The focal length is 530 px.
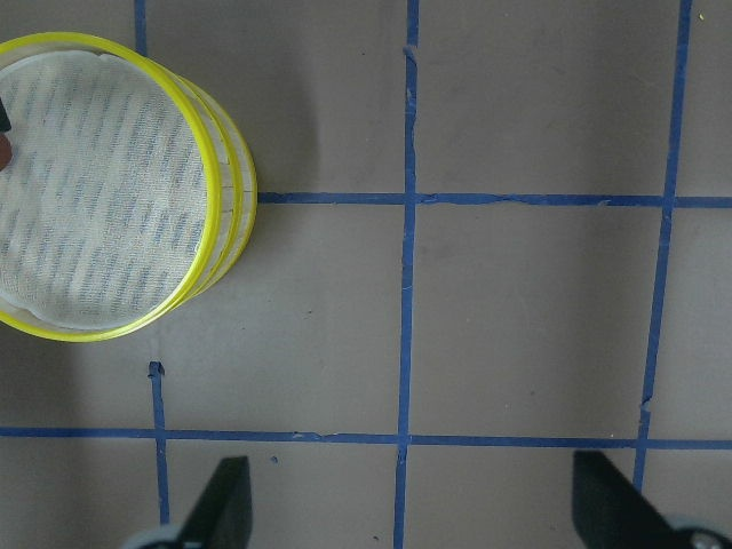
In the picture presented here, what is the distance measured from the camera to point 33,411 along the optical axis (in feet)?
1.754

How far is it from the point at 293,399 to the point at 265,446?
2.28 inches

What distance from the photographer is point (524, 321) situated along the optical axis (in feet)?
1.664

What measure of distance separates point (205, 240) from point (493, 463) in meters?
0.357

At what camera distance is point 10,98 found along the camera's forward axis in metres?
0.397

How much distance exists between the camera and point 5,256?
0.418 m

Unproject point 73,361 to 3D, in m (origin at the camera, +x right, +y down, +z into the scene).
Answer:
(-0.291, 0.086, 0.524)

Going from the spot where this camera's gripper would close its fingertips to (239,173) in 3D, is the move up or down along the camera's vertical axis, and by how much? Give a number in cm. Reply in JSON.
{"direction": "up", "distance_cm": 14.1}

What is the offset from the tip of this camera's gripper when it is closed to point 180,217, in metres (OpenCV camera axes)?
(-0.157, -0.102, 0.252)

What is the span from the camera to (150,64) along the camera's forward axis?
1.181 feet

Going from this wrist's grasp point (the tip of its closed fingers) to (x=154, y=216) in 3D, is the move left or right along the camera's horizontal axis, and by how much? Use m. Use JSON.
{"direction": "left", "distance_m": 0.177}

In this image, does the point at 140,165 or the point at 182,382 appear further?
the point at 182,382

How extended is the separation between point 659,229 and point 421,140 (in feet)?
0.769

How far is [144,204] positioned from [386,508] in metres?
0.374

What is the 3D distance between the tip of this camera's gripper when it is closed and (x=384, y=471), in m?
0.402

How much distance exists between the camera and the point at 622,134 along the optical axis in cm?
47.6

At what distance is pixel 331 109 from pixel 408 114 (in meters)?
0.070

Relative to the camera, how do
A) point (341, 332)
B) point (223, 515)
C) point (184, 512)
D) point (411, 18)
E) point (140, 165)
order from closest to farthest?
point (223, 515)
point (140, 165)
point (411, 18)
point (341, 332)
point (184, 512)

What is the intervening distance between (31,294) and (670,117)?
1.844 ft

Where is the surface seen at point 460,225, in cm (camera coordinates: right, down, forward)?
(8.5, -4.5, 49.4)

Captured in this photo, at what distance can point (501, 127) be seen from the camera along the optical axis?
47.8 centimetres

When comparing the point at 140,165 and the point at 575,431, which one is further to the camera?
the point at 575,431

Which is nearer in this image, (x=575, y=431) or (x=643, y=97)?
(x=643, y=97)

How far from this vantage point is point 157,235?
414 millimetres

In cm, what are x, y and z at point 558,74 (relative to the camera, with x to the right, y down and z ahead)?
(16.8, -17.6, 46.9)

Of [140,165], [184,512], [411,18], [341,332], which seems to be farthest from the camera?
[184,512]

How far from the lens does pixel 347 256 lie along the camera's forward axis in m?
0.501
